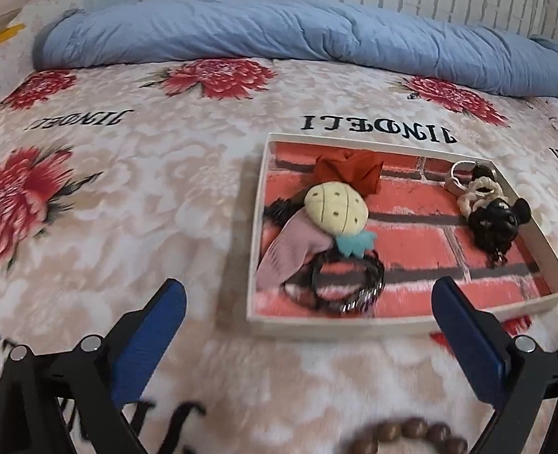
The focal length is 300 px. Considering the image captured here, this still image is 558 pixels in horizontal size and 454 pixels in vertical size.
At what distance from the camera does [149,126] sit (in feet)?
1.40

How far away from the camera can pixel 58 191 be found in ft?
1.01

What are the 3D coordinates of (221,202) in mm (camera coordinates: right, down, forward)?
(-59, -25, 309)

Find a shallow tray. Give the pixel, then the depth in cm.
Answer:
(546, 299), 19.4 cm

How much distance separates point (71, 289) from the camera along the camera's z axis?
0.23 metres

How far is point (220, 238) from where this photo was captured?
27.6cm

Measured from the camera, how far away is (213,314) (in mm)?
226

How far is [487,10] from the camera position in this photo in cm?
80.9

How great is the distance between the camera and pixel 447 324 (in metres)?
0.09

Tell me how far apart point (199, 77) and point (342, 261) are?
51.8 cm

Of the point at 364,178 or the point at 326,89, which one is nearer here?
the point at 364,178

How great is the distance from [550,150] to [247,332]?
744mm

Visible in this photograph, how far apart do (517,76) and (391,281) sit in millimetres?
891

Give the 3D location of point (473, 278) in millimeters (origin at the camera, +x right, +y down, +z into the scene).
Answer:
(192, 57, 253)

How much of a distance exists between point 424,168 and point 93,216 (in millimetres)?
419

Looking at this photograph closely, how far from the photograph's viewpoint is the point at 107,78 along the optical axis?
1.968 ft

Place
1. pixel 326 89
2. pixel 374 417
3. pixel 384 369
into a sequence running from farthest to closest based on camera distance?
pixel 326 89 > pixel 384 369 > pixel 374 417

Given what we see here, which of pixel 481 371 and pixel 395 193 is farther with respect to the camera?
pixel 395 193
